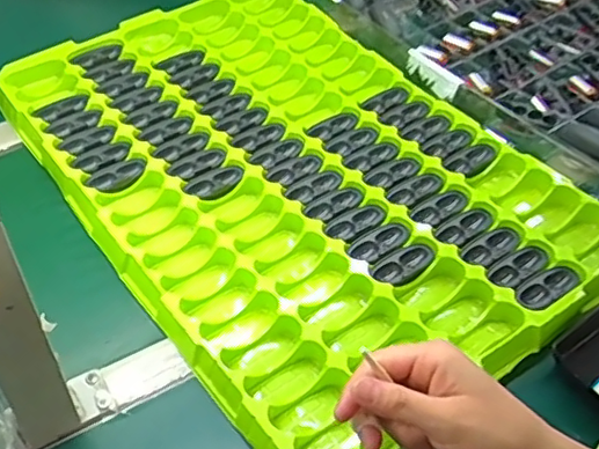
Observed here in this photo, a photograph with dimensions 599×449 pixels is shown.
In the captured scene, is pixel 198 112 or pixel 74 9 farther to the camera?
pixel 74 9

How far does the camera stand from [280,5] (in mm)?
890

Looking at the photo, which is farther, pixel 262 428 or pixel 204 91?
pixel 204 91

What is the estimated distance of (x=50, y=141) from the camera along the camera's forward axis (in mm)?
661

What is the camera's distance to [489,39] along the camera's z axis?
83.2cm

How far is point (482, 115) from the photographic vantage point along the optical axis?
2.478 feet

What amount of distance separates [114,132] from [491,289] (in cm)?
40.5

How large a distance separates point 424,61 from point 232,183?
28.3 cm

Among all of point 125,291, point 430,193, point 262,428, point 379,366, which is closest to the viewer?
point 379,366

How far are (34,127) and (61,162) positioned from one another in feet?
0.207

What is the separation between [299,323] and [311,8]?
1.524 feet

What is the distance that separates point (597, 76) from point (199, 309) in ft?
1.739

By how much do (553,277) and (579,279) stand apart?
20mm

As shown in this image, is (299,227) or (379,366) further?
(299,227)

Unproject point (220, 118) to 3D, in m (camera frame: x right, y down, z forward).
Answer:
(-0.086, -0.114, 0.724)

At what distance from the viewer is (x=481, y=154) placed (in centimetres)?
69.5

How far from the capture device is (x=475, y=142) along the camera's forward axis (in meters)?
0.706

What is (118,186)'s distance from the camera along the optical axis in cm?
64.9

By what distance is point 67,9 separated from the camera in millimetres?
1007

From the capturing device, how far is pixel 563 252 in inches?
23.33

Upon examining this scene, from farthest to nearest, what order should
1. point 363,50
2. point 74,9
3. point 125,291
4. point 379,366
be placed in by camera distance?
point 74,9 > point 363,50 > point 125,291 > point 379,366

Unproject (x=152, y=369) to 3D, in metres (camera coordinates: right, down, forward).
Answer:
(-0.119, 0.118, 0.522)

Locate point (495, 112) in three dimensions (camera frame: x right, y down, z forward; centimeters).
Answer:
(20.4, -11.6, 73.3)
